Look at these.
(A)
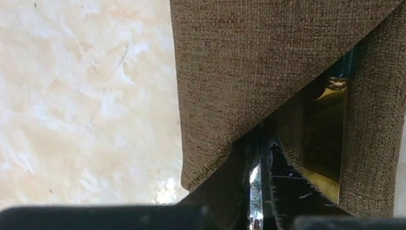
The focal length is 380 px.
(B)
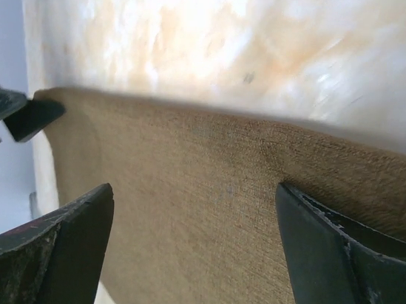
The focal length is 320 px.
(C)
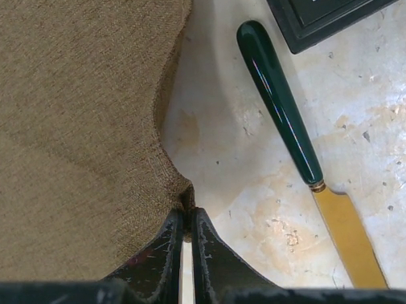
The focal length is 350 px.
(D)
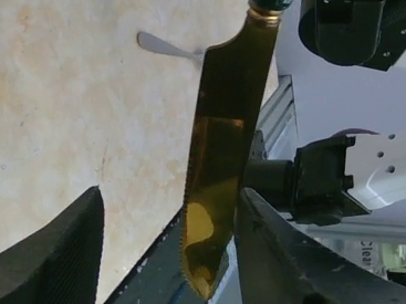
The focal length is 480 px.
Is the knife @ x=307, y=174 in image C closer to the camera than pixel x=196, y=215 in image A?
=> no
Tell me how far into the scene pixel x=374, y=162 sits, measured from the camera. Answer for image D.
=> about 483 mm
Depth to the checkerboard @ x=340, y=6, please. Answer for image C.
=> about 139 mm
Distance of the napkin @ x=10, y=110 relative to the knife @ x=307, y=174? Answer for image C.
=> about 185 mm
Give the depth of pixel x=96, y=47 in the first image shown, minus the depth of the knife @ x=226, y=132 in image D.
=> 63 mm
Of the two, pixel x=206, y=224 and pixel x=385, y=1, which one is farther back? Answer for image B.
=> pixel x=206, y=224
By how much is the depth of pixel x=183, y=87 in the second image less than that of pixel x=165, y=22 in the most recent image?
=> 230 mm
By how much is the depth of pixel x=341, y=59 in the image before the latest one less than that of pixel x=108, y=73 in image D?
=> 192 mm
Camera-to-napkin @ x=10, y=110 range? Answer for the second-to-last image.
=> about 220 mm
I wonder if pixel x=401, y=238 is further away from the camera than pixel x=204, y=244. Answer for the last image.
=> yes
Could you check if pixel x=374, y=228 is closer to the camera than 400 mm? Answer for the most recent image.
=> no
